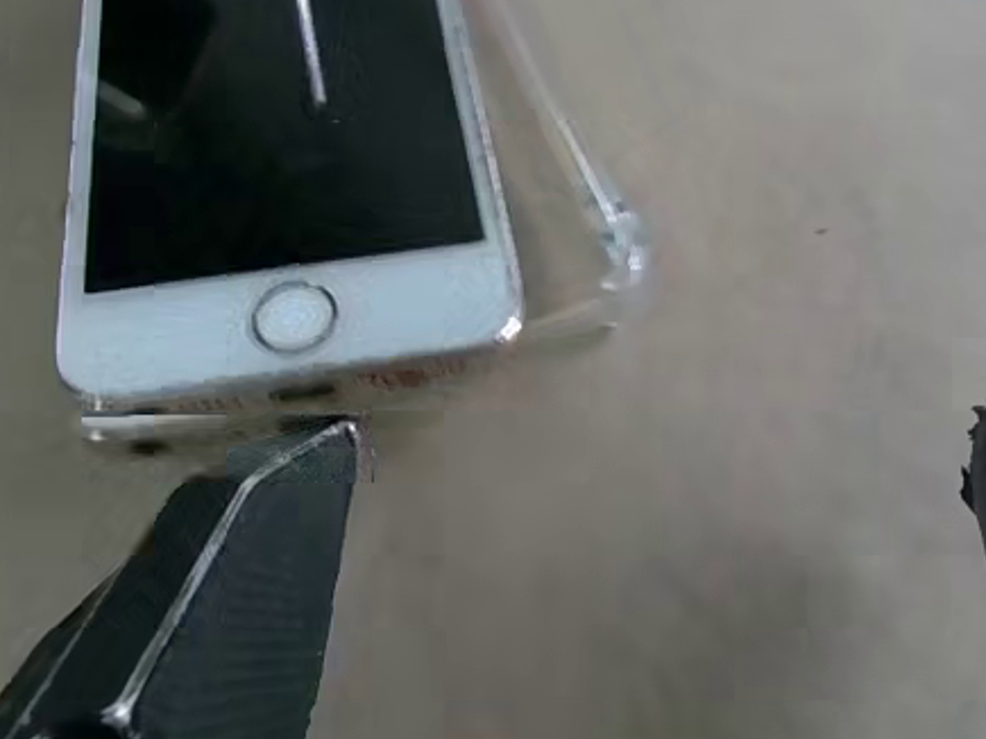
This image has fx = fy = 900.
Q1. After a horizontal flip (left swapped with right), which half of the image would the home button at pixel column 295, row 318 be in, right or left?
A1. right

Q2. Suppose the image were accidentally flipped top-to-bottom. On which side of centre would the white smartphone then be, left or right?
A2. left

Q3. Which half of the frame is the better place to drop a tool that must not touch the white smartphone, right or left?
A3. right

